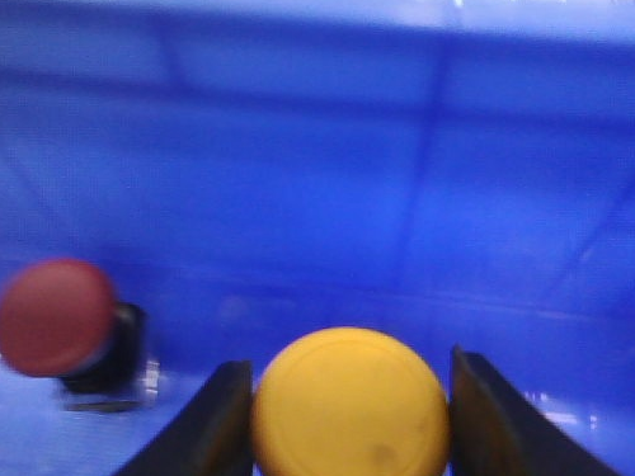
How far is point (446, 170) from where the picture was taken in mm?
184

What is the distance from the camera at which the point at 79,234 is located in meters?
0.25

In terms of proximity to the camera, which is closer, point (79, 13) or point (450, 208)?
point (79, 13)

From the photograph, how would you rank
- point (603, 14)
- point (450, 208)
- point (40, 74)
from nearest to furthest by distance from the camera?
point (603, 14)
point (40, 74)
point (450, 208)

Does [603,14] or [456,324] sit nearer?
[603,14]

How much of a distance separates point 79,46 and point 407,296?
161 millimetres

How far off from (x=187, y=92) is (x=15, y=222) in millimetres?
122

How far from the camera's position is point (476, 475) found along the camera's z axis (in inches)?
3.15

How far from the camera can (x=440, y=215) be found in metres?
0.20

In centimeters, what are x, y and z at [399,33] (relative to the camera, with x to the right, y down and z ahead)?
(1.9, -4.7, 14.2)

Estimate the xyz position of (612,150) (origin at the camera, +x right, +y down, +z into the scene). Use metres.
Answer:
(0.080, -0.024, 0.167)

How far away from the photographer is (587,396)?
246 millimetres

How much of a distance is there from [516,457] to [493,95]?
0.10 m

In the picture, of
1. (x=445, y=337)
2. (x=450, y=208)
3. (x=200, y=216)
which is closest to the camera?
(x=450, y=208)

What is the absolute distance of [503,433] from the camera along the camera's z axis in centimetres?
8.3

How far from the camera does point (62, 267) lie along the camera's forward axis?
0.20 meters

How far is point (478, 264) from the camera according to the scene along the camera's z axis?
0.23m

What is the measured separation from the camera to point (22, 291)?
0.20m

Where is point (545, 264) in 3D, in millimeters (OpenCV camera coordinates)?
(84, 10, 225)

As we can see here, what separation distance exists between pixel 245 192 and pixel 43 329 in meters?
0.07

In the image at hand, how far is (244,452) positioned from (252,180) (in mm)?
125

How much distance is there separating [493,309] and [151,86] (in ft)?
0.55

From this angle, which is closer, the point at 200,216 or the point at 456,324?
the point at 200,216
